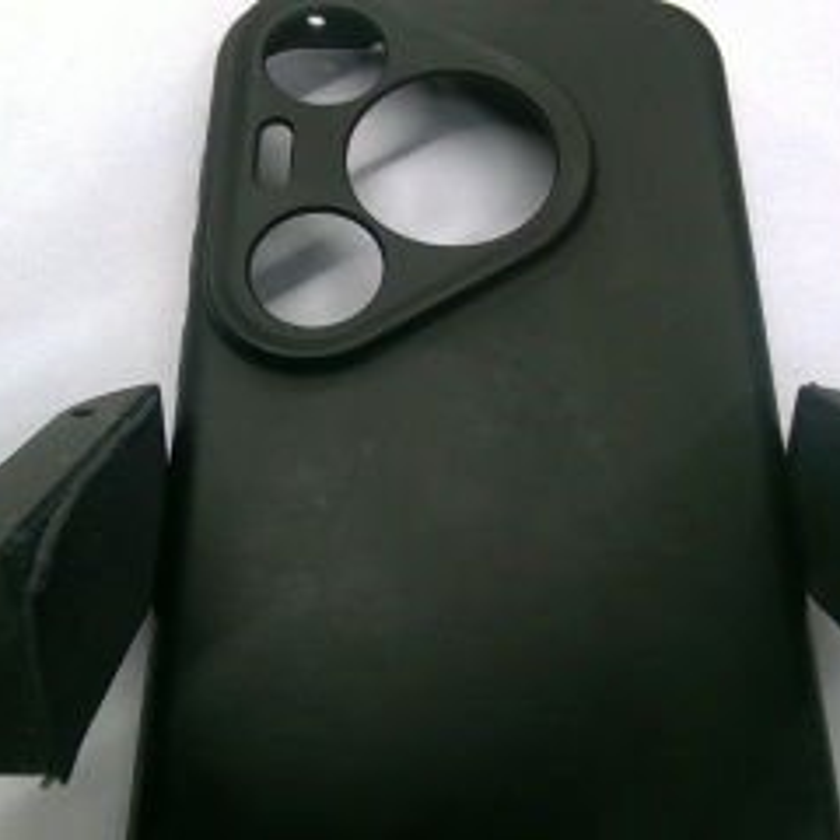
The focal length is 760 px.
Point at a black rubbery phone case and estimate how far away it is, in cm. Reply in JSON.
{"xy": [481, 649], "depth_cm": 8.1}
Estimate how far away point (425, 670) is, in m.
0.081
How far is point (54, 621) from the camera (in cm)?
6.6
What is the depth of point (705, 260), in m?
0.093
